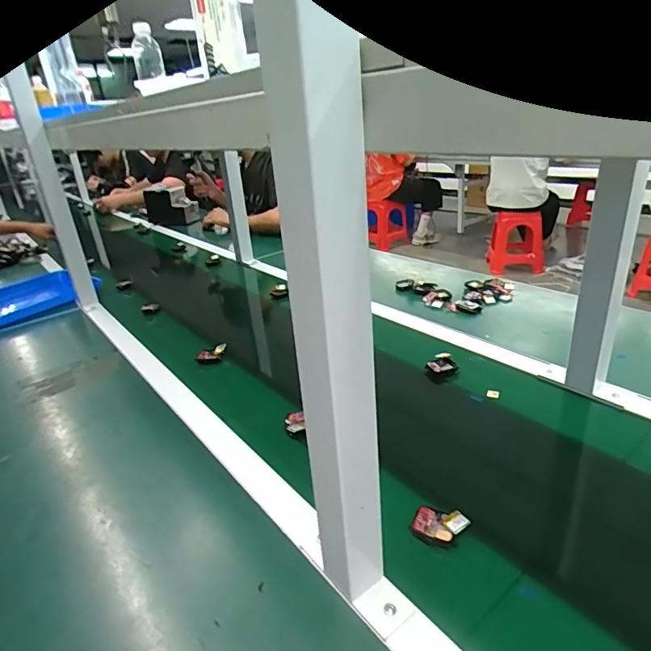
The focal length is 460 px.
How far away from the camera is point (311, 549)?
0.459 metres

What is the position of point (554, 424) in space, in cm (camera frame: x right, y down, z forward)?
(33.4, 14.4, 67.1)

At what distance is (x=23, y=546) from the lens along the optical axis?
48.2cm

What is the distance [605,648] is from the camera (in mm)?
373

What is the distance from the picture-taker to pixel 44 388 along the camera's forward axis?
74.6cm

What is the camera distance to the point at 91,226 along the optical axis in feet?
7.794

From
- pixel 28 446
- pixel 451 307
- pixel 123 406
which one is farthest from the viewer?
pixel 451 307

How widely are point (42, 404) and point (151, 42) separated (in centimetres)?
97.8

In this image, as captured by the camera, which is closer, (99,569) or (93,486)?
(99,569)

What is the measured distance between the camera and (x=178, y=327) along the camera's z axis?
99.9cm

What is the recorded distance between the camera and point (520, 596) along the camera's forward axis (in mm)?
400

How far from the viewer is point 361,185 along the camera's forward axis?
0.881 feet

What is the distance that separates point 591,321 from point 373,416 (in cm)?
40.6

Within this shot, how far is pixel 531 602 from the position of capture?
398 mm

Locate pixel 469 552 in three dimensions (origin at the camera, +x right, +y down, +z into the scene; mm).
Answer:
(136, 215, 435)

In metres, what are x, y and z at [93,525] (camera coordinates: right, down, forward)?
(-0.251, 0.216, 0.498)

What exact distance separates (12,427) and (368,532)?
0.552 metres

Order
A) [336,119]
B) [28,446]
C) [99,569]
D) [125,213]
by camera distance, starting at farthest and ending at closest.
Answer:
[125,213]
[28,446]
[99,569]
[336,119]

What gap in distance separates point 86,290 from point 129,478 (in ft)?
2.065

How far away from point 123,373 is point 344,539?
55.5 cm

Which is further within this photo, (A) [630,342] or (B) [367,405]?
(A) [630,342]

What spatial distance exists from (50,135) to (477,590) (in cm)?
107.4
